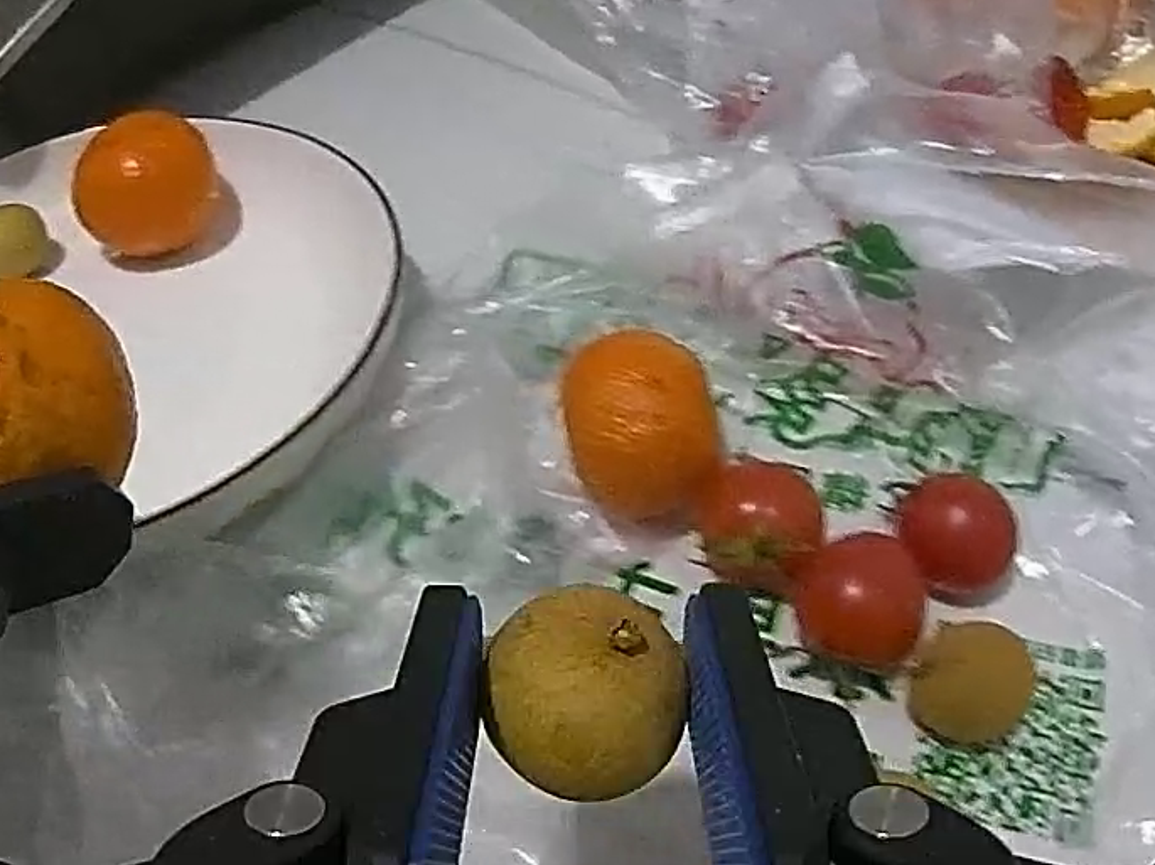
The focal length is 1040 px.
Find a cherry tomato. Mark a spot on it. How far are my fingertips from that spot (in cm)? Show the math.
Where the fingertips would meet: at (586, 627), depth ≈ 12.9 cm
Cherry tomato: at (860, 604), depth ≈ 19.6 cm
Forward = object depth - fingertip depth = 19.6 - 12.9 = 6.7 cm
Right of the fingertips ≈ 5.5 cm
Down from the fingertips ≈ 1.5 cm
Straight-line distance = √(forward² + right² + down²) = √(6.7² + 5.5² + 1.5²) = 8.8 cm
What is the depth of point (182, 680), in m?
0.20
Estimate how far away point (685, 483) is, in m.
0.22
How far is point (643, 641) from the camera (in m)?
0.11
